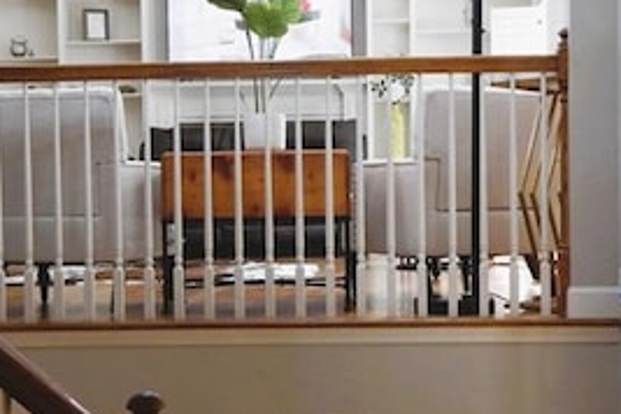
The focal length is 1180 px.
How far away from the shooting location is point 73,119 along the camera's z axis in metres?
4.36

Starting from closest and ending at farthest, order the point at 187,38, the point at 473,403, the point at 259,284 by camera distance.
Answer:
the point at 473,403, the point at 259,284, the point at 187,38

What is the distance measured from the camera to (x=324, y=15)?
969 cm

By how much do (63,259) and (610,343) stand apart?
2.00 metres

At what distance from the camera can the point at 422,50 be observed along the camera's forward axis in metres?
9.76

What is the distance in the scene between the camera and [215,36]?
971cm

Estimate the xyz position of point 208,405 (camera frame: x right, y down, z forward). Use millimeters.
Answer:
(-368, 717, 4219)

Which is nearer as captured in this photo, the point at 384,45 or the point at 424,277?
the point at 424,277

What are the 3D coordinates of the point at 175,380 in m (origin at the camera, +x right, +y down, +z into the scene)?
(-0.48, 0.62, 4.22)

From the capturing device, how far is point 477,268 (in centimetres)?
425

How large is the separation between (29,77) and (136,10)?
5830mm

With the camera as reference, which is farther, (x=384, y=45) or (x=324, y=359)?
(x=384, y=45)

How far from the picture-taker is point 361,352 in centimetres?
418

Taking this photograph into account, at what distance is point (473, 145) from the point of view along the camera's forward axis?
4.35 metres

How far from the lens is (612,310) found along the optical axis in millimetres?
4093

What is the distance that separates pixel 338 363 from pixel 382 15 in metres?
6.06

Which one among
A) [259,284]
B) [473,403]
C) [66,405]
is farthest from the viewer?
[259,284]

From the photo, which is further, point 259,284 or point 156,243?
point 259,284

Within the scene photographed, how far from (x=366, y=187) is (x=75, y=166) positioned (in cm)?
113

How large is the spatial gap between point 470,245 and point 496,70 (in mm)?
656

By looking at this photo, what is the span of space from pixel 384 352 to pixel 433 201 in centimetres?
62

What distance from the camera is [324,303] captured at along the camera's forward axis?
495 cm

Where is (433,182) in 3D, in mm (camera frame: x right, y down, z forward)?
(461, -90, 4399)
